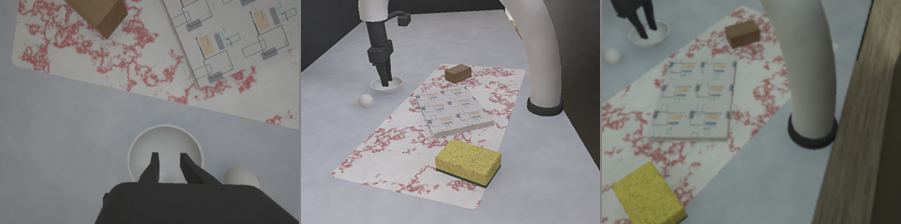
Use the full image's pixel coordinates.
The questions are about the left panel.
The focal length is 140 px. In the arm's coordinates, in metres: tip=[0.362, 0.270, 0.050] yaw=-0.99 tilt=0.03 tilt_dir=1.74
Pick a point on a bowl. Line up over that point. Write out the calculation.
Bowl: pixel (167, 151)
Where the gripper would land: (167, 152)
Offset right in the picture ≈ 0.000 m
Offset up in the picture ≈ 0.001 m
Picture right, in the arm's axes = (cos(yaw), sin(yaw)) = (cos(-0.99), sin(-0.99)) = (0.549, -0.836)
Picture up, in the arm's axes = (-sin(yaw), cos(yaw)) = (0.836, 0.549)
Move = offset right × picture right + offset up × picture up = 0.000 × (0.549, -0.836) + 0.001 × (0.836, 0.549) = (0.001, 0.001) m
New position = tip + move = (0.362, 0.270) + (0.001, 0.001) = (0.363, 0.271) m
Length of the move = √(0.001² + 0.001²) = 0.001 m
Lined up to begin with (within 0.02 m)? 0.001 < 0.02, so yes
